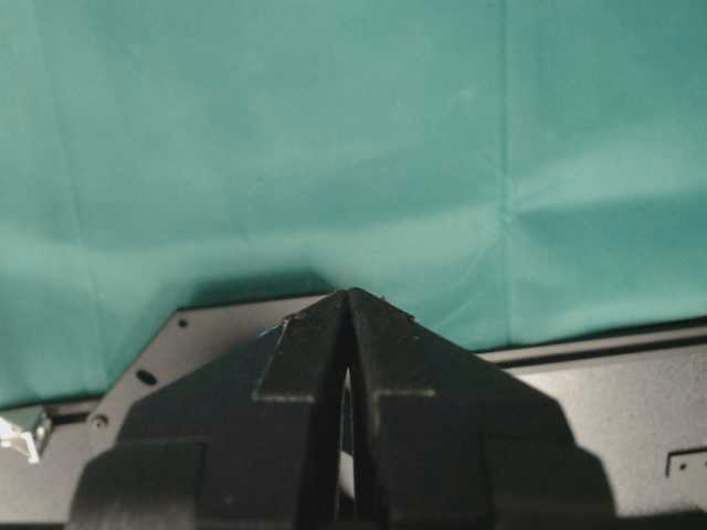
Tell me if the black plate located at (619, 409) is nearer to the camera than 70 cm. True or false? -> true
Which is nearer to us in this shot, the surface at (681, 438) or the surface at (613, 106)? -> surface at (613, 106)
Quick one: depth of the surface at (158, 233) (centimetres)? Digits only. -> 40.0
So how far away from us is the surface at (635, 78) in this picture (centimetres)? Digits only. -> 39.8
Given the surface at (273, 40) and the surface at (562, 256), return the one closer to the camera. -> surface at (273, 40)
